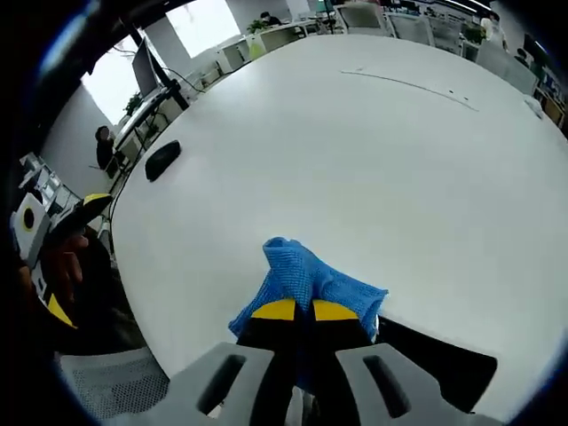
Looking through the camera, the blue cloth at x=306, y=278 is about 104 millimeters away.
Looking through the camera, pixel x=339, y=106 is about 238 millimeters away.
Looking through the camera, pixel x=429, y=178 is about 150 millimeters away.
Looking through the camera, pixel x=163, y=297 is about 172 millimeters away.
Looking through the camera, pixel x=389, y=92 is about 233 millimeters away.
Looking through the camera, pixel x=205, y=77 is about 3018 millimeters away.
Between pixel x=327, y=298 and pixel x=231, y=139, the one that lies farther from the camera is pixel x=231, y=139.
